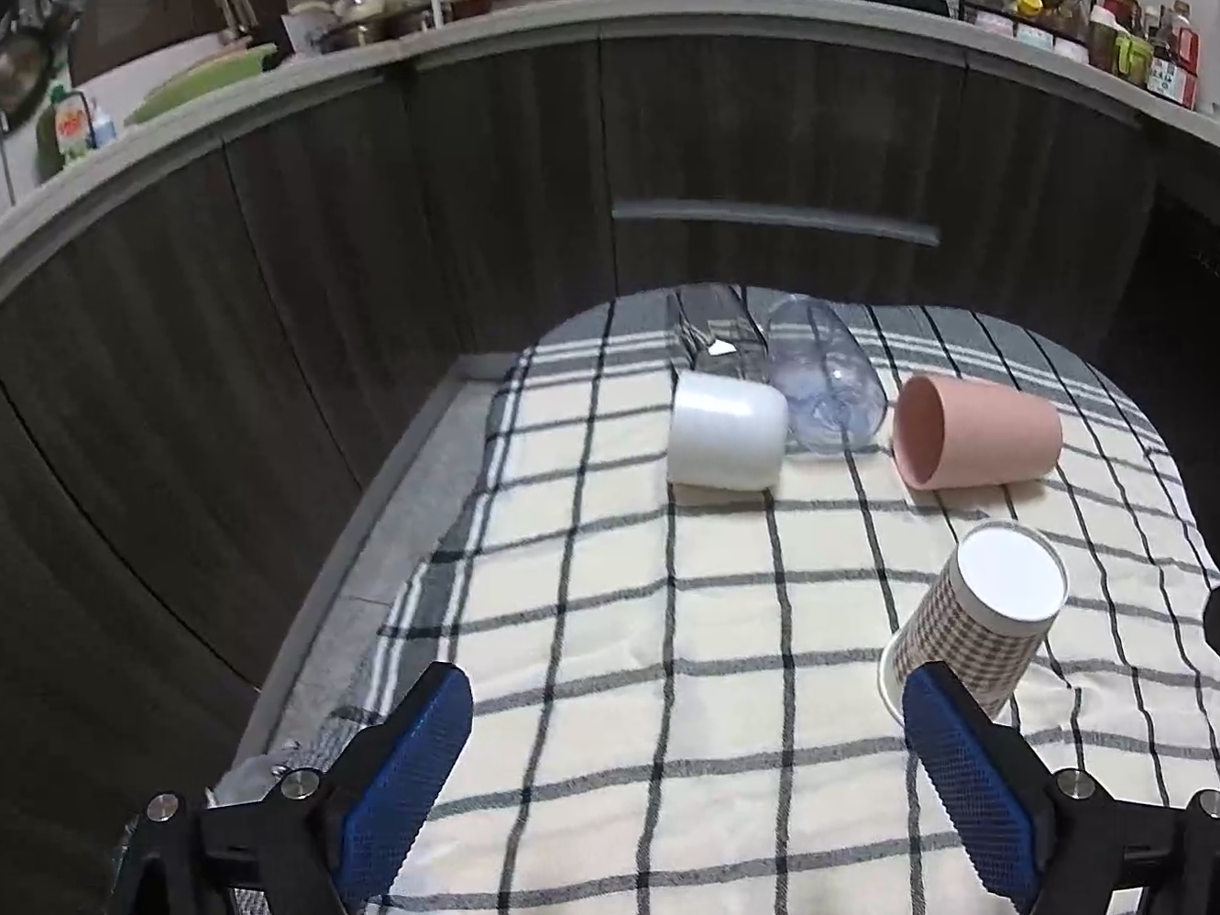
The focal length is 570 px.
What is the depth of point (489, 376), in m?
1.218
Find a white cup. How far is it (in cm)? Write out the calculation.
Location: (727, 434)
Edge pixels: (671, 426), (786, 439)
Apparent size = sqrt((786 - 671)**2 + (439 - 426)**2) = 116 px
Real size ~ 6.4 cm
Depth = focal length * real size / apparent size = 570 * 6.4 / 116 = 31.4 cm
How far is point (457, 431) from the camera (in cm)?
113.2
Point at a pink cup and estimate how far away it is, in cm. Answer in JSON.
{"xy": [956, 430], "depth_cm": 29.9}
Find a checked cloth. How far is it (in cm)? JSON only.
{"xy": [686, 852], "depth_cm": 20.6}
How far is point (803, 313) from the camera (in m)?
0.399
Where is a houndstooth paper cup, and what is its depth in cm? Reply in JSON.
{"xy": [981, 620], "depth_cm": 18.7}
